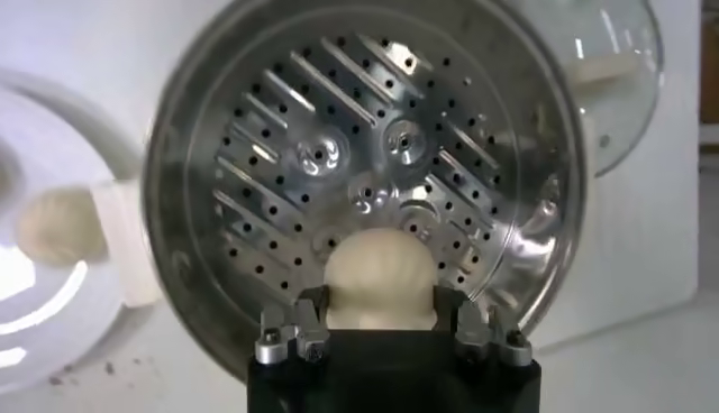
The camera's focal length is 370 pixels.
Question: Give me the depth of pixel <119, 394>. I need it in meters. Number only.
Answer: 0.424

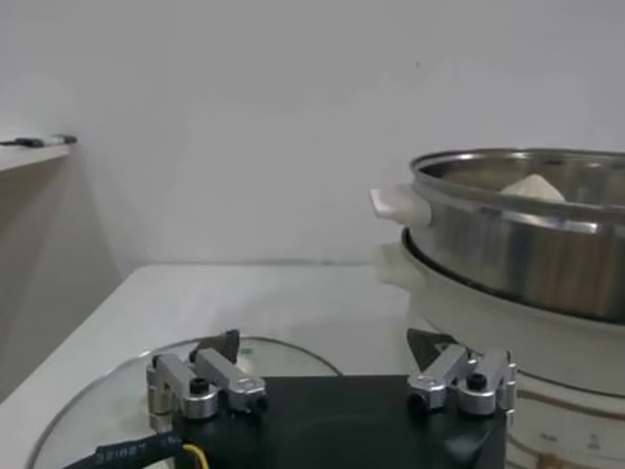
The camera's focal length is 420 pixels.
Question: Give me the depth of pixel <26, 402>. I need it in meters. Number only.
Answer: 0.402

